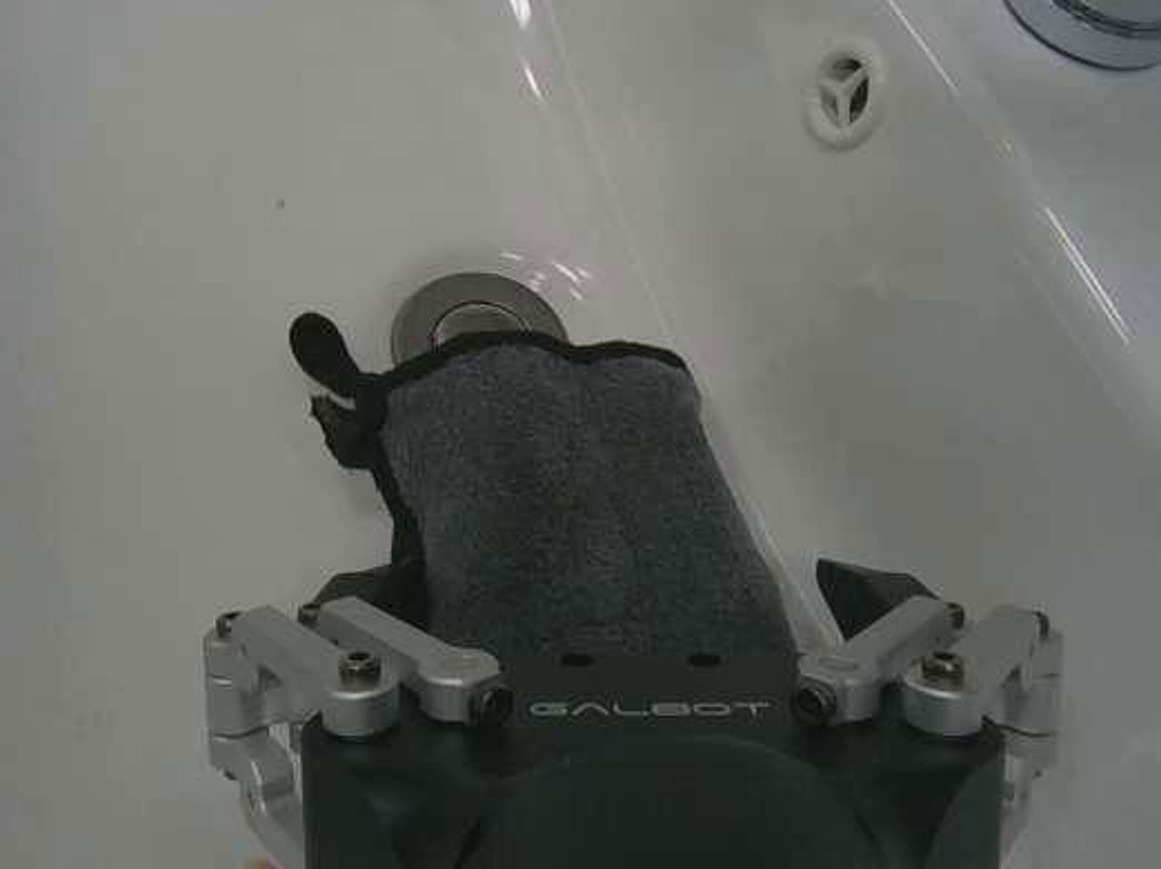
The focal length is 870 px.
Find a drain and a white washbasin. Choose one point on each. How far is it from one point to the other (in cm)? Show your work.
Drain: pixel (470, 303), depth ≈ 29.7 cm
White washbasin: pixel (214, 87), depth ≈ 31.0 cm
Offset in the image plane ≈ 12.2 cm
Depth offset = 31.0 − 29.7 = 1.3 cm
Straight-line distance = √(offset in the image plane² + depth offset²) = √(12.2² + 1.3²) = 12.3 cm
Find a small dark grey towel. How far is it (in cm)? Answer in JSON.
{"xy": [550, 472], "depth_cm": 21.8}
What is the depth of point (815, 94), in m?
0.243
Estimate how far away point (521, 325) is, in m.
0.294
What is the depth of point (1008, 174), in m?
0.203
